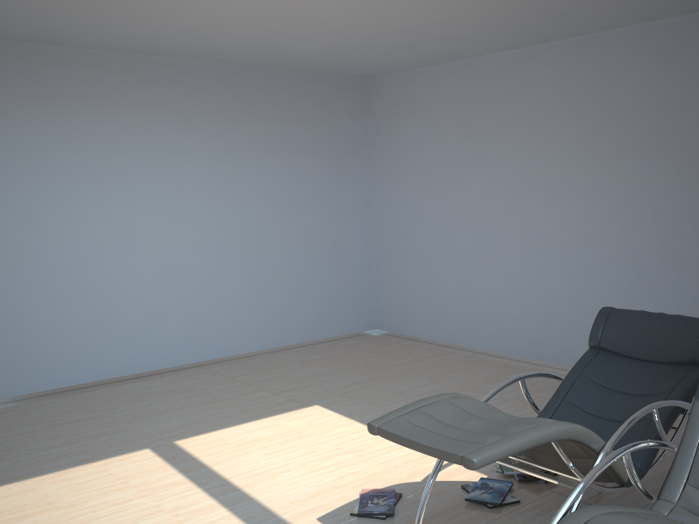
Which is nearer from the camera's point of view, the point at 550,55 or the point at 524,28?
the point at 524,28

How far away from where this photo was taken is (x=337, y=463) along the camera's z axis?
453cm

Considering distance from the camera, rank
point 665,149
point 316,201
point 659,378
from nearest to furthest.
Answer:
point 659,378
point 665,149
point 316,201

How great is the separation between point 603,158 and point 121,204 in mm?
4240

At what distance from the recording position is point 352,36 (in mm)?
6071

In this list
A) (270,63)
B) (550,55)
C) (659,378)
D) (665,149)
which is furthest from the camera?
(270,63)

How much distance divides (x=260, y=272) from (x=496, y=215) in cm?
247

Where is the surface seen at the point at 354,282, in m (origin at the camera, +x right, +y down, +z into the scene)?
(0.05, 0.24, 8.43)

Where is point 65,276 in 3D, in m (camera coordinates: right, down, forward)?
(-2.44, 0.13, 6.42)

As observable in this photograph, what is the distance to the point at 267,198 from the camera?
764 centimetres

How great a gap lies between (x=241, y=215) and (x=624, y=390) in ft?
15.0

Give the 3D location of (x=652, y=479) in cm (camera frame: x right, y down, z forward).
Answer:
(172, 124, 409)

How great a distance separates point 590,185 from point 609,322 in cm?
236

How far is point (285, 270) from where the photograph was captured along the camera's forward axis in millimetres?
7829

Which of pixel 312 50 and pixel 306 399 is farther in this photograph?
pixel 312 50

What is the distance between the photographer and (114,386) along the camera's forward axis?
21.6ft

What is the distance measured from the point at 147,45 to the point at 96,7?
1308 mm

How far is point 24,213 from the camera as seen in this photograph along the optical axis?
6.19 meters

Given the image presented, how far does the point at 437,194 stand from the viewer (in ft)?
25.3

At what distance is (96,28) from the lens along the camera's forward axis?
5661 mm

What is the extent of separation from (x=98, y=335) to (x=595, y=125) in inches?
186

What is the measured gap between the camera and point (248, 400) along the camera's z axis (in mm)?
6000

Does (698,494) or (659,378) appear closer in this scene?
(698,494)
